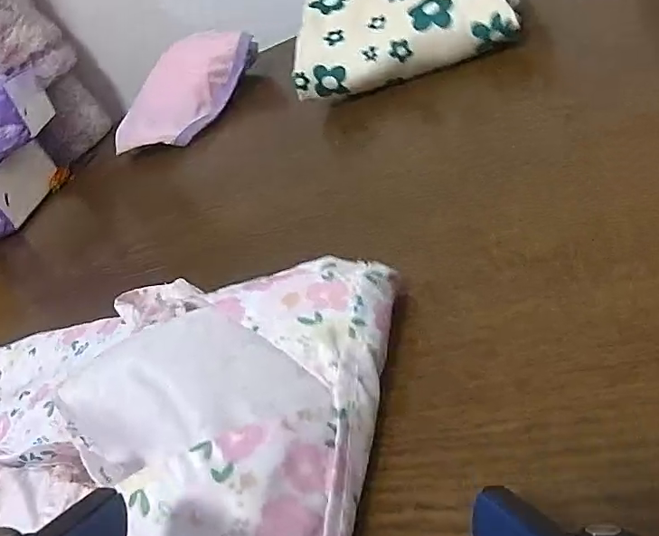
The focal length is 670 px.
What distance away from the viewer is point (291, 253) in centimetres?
33.1

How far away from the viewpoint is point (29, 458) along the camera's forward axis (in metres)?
0.276

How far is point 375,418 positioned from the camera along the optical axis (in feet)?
0.690

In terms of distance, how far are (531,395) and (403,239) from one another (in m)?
0.114

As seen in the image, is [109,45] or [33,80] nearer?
[33,80]

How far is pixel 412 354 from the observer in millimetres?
236

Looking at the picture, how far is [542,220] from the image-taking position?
0.258 meters

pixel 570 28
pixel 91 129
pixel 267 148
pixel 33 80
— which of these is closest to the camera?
pixel 570 28

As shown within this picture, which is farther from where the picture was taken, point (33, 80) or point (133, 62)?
point (133, 62)

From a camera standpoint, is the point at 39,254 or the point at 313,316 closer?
the point at 313,316

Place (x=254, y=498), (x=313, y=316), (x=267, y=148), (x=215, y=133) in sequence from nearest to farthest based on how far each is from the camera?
(x=254, y=498), (x=313, y=316), (x=267, y=148), (x=215, y=133)

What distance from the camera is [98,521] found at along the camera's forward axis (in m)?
0.116

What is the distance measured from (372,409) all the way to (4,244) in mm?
582

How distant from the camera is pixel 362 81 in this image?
42.9 centimetres

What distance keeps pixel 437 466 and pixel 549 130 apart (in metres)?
0.184

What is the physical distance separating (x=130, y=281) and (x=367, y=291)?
21.5 cm

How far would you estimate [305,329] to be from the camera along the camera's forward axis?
226mm

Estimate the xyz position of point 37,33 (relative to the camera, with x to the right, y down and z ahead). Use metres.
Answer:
(-0.334, -0.280, 0.698)

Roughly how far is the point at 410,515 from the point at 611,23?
1.057 feet

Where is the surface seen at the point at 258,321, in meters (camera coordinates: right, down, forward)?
(-0.025, 0.019, 0.235)

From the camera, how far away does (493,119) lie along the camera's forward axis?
0.340 metres

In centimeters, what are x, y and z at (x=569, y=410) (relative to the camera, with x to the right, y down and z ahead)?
(7.0, 4.0, 18.4)

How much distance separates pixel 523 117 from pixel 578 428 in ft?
0.635
